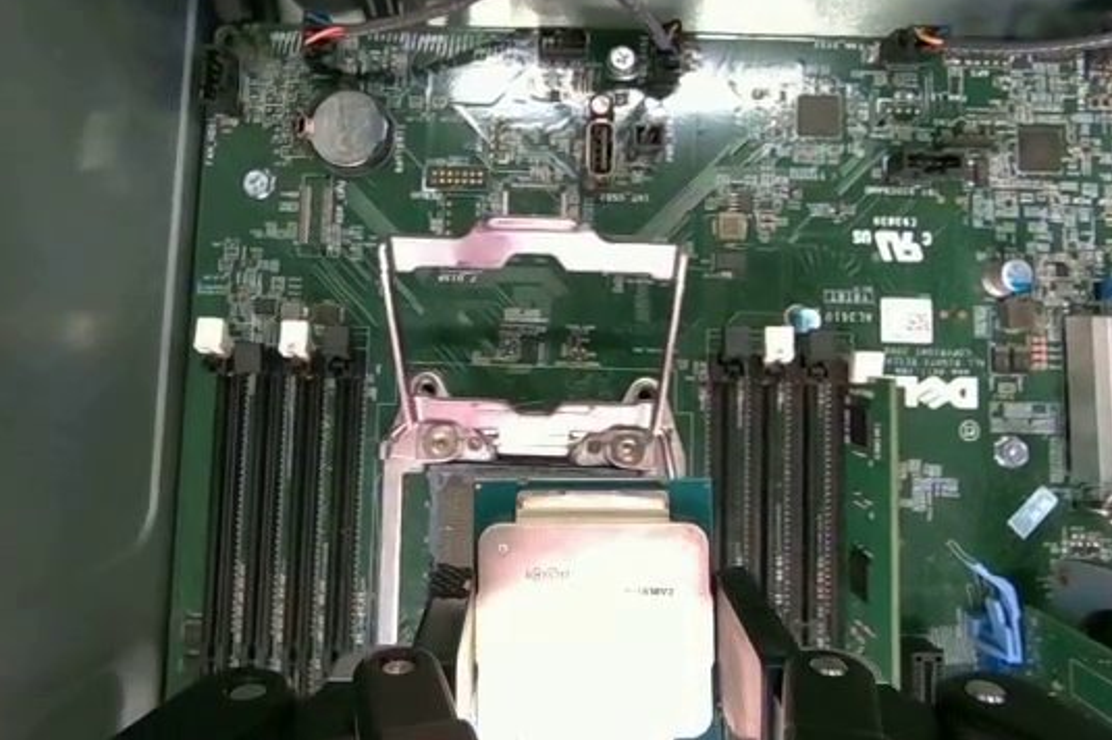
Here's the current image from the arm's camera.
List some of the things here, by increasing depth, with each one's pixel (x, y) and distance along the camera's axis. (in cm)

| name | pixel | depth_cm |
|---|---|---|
| blue plastic latch | [996, 632] | 19.1 |
| black memory slot | [828, 391] | 20.1 |
| black memory slot | [724, 377] | 20.2 |
| black memory slot | [790, 510] | 20.2 |
| metal CPU socket bracket | [637, 435] | 20.2 |
| black memory slot | [221, 556] | 20.4 |
| black memory slot | [753, 389] | 20.5 |
| black memory slot | [304, 512] | 20.5 |
| black memory slot | [265, 425] | 20.6 |
| black memory slot | [246, 472] | 20.6 |
| black memory slot | [348, 410] | 20.7 |

